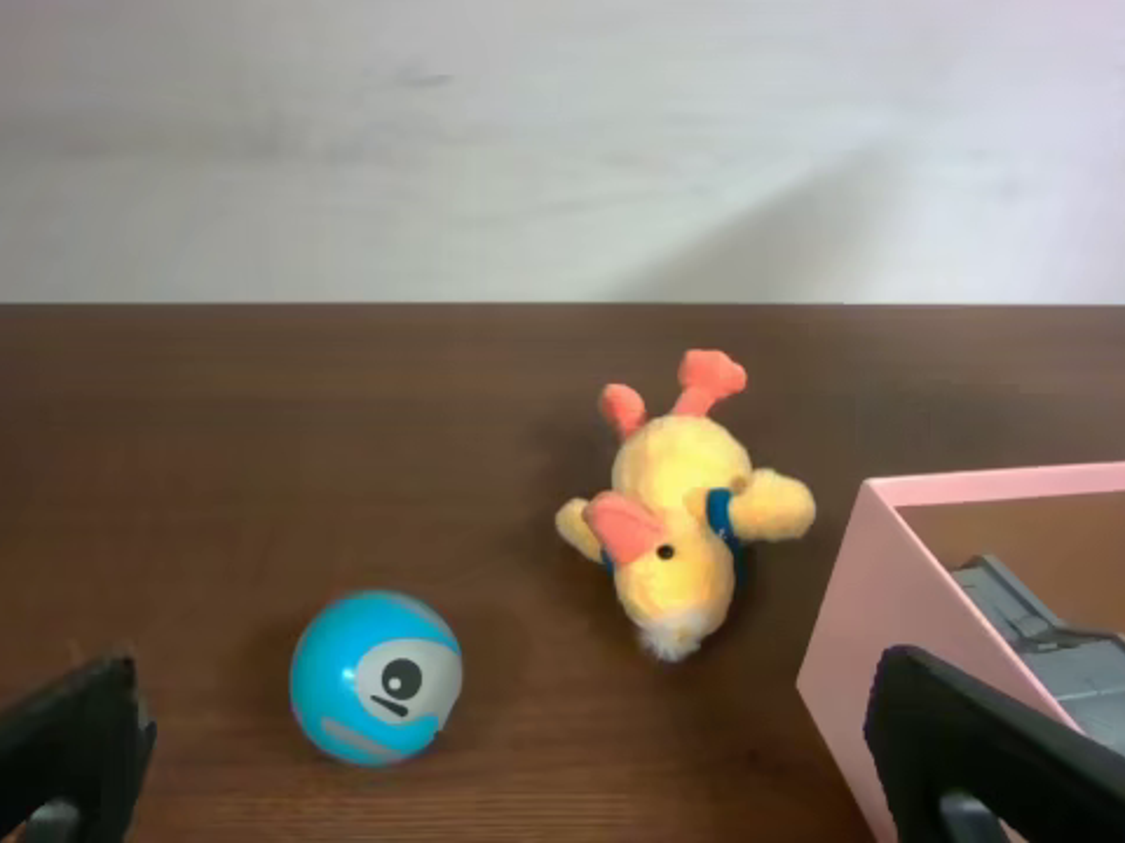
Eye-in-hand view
Input: Which object, the blue ball or the yellow plush duck, has more distance to the camera?
a) the blue ball
b) the yellow plush duck
Output: b) the yellow plush duck
Input: Now find how far the blue ball at (376,670) is from the yellow plush duck at (692,504).
a) 15.4 centimeters
b) 9.0 centimeters
Output: a) 15.4 centimeters
Input: How wide does the blue ball measure?
a) 3.0 centimeters
b) 5.5 centimeters
Output: b) 5.5 centimeters
